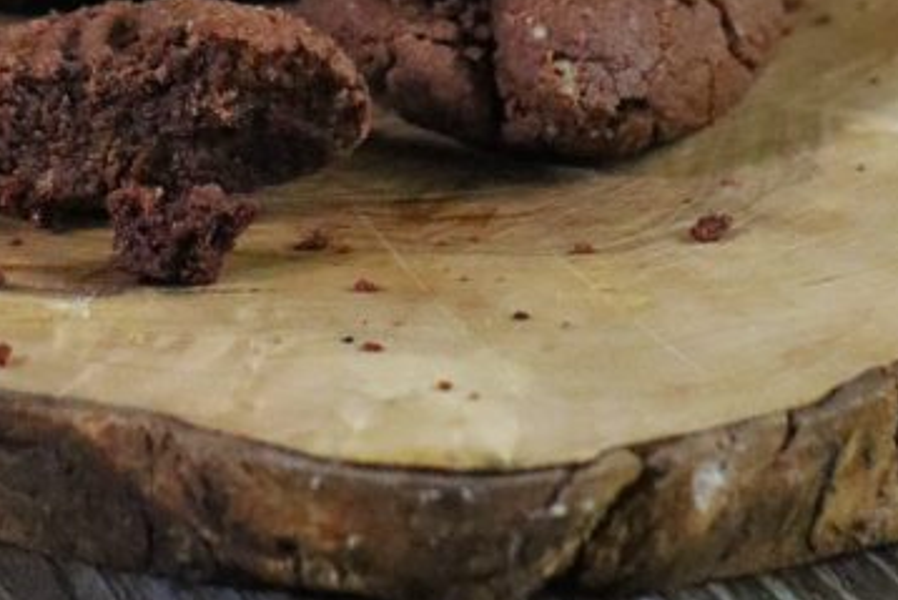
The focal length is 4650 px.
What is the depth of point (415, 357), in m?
0.640
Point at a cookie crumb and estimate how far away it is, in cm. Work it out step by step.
Pixel: (176, 232)
Edges: (114, 234), (252, 222)
Span in the image = sqrt((252 - 114)^2 + (234 - 222)^2) = 139 px
Actual span: about 2.0 cm
Distance from the camera = focal length * actual span / span in the image = 4650 * 2.0 / 139 = 66.9 cm
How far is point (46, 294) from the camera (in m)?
0.659
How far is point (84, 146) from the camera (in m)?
0.685
